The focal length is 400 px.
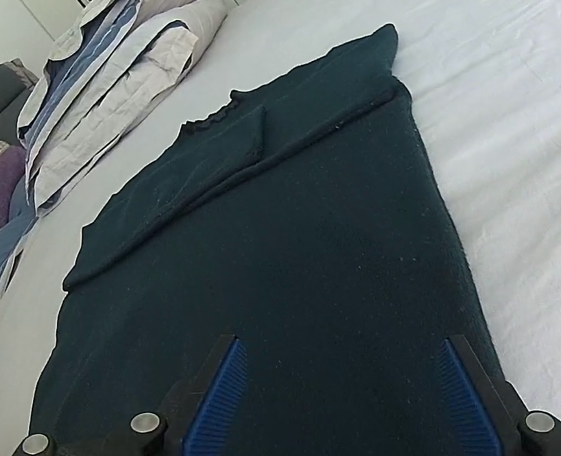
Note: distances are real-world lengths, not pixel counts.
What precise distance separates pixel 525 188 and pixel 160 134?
695 mm

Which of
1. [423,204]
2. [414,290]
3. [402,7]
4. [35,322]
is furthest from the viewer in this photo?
[35,322]

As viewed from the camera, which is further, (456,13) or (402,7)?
(402,7)

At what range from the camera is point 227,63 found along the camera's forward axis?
821 mm

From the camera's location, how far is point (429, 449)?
0.468 ft

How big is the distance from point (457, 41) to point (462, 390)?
0.369m

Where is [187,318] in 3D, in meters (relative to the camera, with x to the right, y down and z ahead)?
(-0.073, 0.068, 0.298)

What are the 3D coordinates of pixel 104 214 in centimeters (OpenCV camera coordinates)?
(-28.1, -2.3, 59.8)

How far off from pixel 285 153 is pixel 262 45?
19.22 inches

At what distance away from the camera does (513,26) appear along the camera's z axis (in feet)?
1.002

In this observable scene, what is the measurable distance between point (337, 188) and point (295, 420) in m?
0.166

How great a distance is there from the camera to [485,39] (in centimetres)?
31.8

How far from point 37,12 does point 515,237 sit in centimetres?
314.7

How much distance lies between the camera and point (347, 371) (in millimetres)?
191

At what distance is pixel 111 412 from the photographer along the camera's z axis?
287mm

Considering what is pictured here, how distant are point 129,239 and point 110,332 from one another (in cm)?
13.2

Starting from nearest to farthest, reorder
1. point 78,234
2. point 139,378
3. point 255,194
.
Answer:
point 139,378
point 255,194
point 78,234

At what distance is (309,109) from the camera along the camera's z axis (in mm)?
399

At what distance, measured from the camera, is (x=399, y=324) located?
189 mm

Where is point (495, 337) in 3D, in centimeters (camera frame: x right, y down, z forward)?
(9.3, 4.8, 15.4)

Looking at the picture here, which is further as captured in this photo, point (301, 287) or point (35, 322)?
point (35, 322)

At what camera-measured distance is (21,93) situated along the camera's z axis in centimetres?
182.9

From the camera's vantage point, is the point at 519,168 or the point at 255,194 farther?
the point at 255,194
